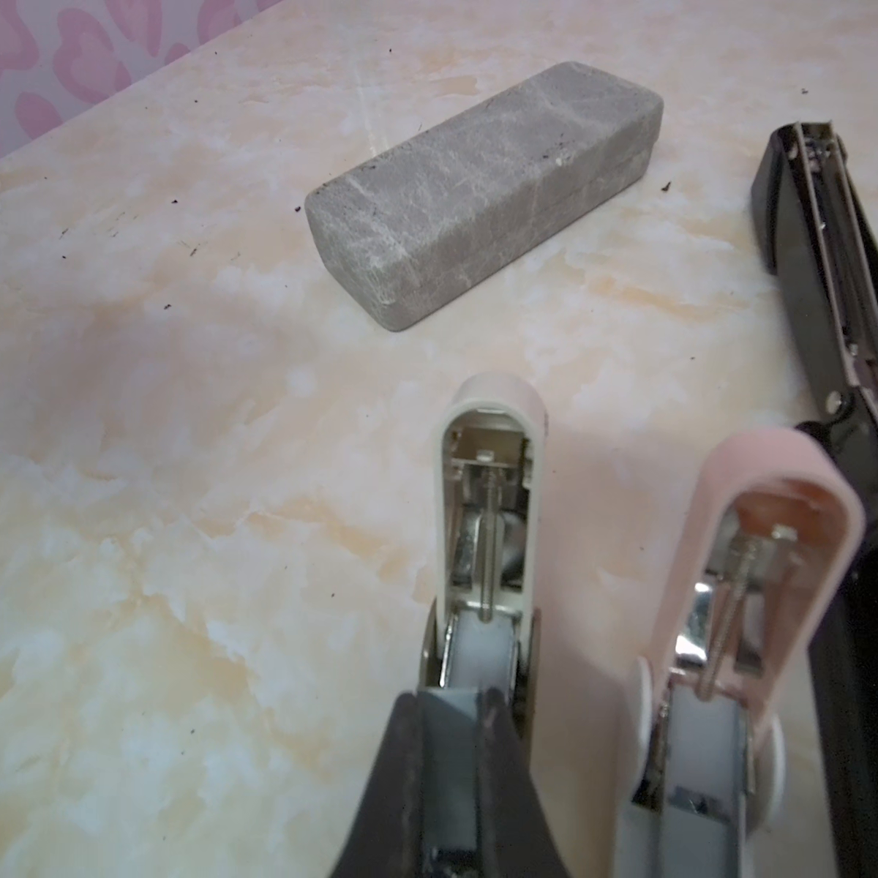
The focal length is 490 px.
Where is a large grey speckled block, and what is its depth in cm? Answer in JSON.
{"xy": [431, 214], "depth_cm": 19.2}
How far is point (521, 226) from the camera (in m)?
0.211
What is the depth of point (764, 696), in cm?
9.7
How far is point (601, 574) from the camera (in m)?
0.144
